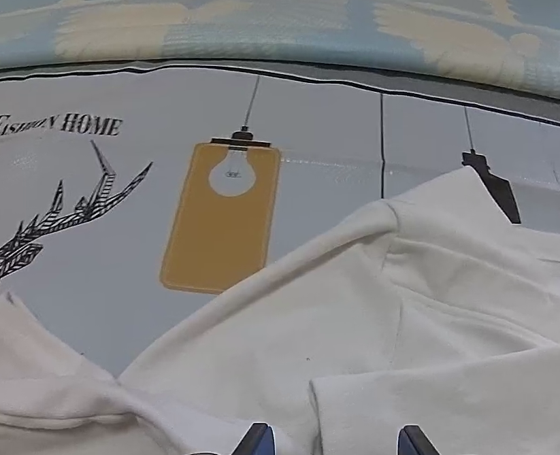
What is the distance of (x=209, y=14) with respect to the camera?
44.6cm

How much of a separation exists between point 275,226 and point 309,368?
0.308ft

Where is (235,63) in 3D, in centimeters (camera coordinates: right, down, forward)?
(-4.0, -13.8, 40.8)

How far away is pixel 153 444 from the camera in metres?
0.233

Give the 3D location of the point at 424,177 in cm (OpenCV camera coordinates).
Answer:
(9.9, -3.6, 33.9)

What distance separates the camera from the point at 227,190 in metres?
0.329

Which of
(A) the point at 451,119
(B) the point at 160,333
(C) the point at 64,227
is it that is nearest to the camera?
(B) the point at 160,333

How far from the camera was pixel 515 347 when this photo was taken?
0.870 feet

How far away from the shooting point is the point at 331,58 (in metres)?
0.407

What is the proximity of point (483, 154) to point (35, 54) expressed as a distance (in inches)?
15.82

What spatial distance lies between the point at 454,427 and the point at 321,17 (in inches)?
14.39

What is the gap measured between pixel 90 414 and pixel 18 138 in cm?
24.4

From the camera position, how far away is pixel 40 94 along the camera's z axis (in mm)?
395

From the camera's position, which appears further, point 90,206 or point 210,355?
point 90,206

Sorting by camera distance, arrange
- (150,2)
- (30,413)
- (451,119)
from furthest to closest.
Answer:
(150,2) > (451,119) > (30,413)

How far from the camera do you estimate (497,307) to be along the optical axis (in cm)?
28.1

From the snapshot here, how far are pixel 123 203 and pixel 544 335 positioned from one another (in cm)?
28.1

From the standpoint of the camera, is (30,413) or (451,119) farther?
(451,119)

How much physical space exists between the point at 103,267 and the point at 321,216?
0.139 metres

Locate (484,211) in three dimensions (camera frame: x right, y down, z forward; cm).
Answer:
(13.8, -1.4, 32.3)

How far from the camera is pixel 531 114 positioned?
15.27 inches

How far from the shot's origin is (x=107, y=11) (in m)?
0.459

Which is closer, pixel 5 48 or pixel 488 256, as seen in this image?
pixel 488 256
